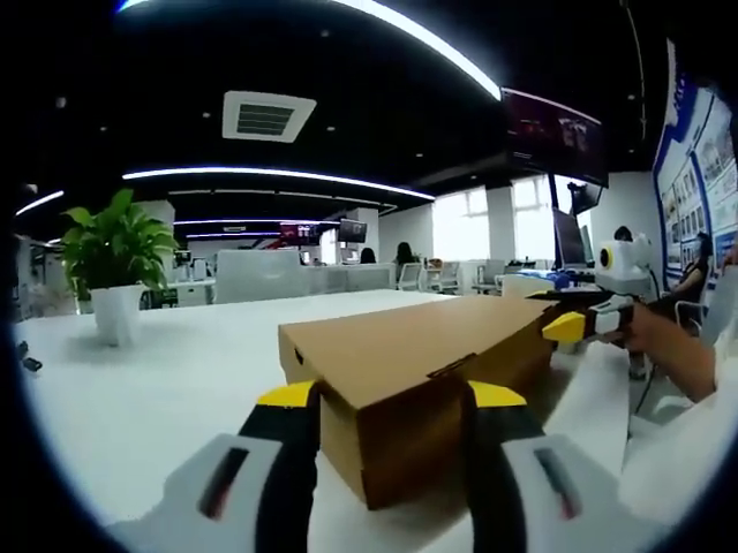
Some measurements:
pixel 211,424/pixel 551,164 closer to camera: pixel 211,424
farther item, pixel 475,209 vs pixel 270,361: pixel 475,209
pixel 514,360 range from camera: 16.9cm
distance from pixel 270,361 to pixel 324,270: 107.9cm
